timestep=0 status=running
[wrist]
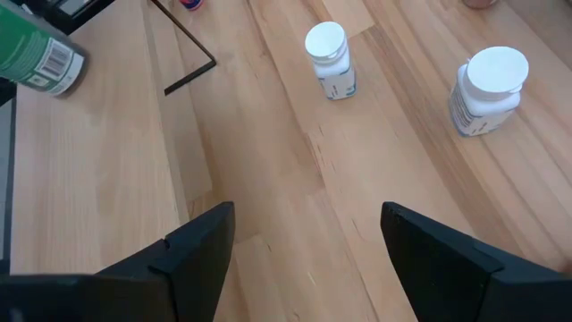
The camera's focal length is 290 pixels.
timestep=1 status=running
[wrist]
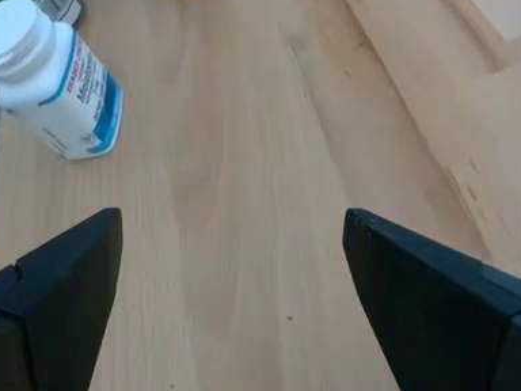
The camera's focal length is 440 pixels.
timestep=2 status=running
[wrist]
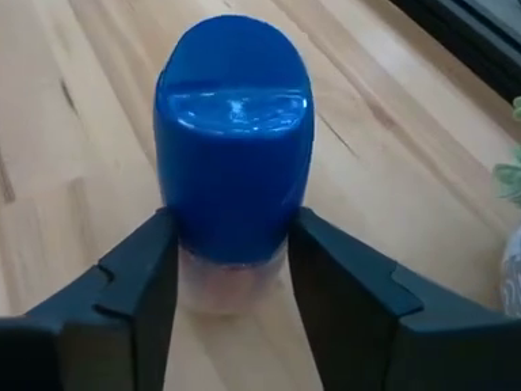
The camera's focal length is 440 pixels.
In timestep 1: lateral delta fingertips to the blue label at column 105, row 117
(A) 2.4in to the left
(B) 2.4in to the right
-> A
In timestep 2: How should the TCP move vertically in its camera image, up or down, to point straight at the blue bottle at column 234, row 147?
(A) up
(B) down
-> A
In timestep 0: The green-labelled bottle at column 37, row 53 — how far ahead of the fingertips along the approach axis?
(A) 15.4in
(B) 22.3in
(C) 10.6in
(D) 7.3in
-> D
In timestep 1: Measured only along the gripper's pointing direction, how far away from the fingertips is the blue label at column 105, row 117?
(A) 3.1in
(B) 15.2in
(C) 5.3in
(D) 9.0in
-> C
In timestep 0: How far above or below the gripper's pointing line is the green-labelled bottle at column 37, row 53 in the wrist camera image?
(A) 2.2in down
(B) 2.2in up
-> B
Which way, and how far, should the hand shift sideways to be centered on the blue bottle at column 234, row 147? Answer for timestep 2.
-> 0.1in to the left
